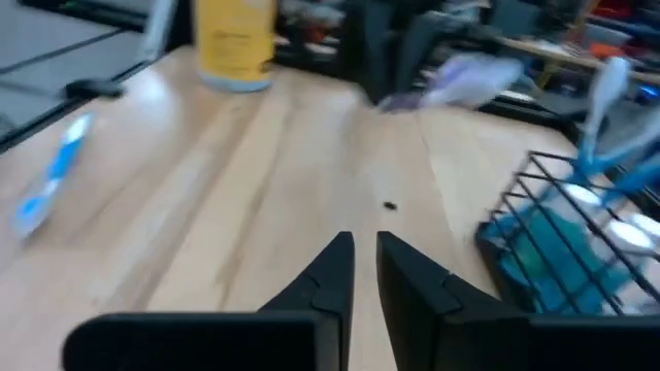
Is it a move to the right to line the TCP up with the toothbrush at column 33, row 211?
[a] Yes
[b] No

[b]

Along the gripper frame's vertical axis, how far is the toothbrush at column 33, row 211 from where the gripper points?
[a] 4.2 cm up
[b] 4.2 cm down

[b]

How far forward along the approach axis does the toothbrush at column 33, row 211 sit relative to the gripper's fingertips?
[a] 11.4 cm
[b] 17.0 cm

[a]

